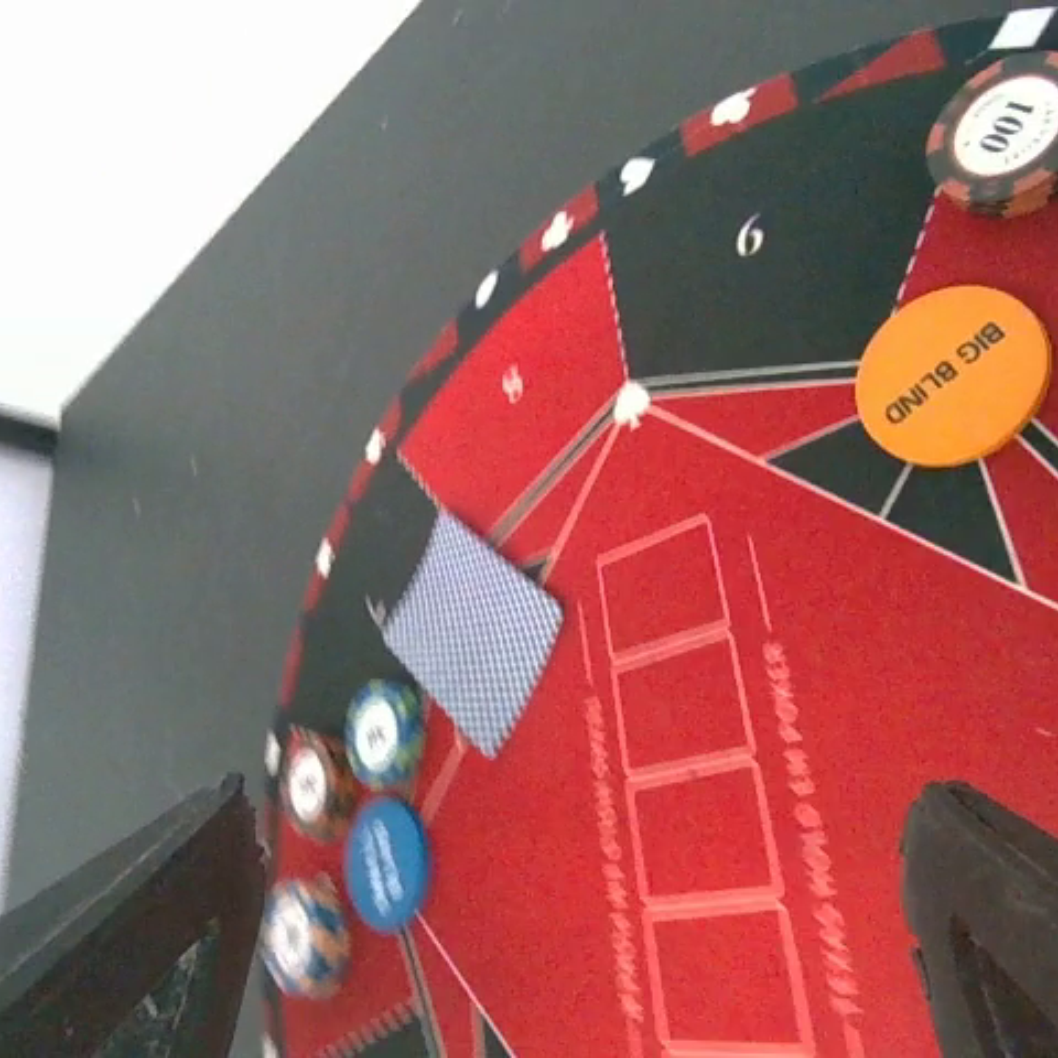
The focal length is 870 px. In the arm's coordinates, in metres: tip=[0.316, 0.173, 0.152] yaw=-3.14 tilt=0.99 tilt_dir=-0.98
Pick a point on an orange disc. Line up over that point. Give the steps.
Orange disc: pixel (953, 373)
Spot straight below the gripper: (978, 822)
Gap right in the picture ≈ 0.011 m (measured in the arm's xy plane; from this camera angle, the point appears left of the landing spot)
Gap up in the picture ≈ 0.109 m
Picture right, in the arm's axes = (cos(yaw), sin(yaw)) = (cos(-3.14), sin(-3.14)) = (-1.000, -0.002)
Picture up, in the arm's axes = (-sin(yaw), cos(yaw)) = (0.002, -1.000)
Move = gap right × picture right + gap up × picture up = 0.011 × (-1.000, -0.002) + 0.109 × (0.002, -1.000) = (-0.011, -0.109) m
Goal = tip + move = (0.316, 0.173) + (-0.011, -0.109) = (0.305, 0.064) m
Distance to move = √((-0.011)² + (-0.109)²) = 0.110 m
Lined up before moving (within 0.02 m)? 0.110 ≥ 0.02, so no
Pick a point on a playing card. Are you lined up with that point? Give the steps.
Playing card: pixel (472, 627)
Spot straight below the gripper: (978, 822)
Gap right in the picture ≈ -0.174 m
Gap up in the picture ≈ 0.069 m
Picture right, in the arm's axes = (cos(yaw), sin(yaw)) = (cos(-3.14), sin(-3.14)) = (-1.000, -0.002)
Picture up, in the arm's axes = (-sin(yaw), cos(yaw)) = (0.002, -1.000)
Move = gap right × picture right + gap up × picture up = -0.174 × (-1.000, -0.002) + 0.069 × (0.002, -1.000) = (0.174, -0.069) m
Goal = tip + move = (0.316, 0.173) + (0.174, -0.069) = (0.490, 0.104) m
Distance to move = √(0.174² + (-0.069)²) = 0.187 m
Lined up (within 0.02 m)? 0.187 ≥ 0.02, so no
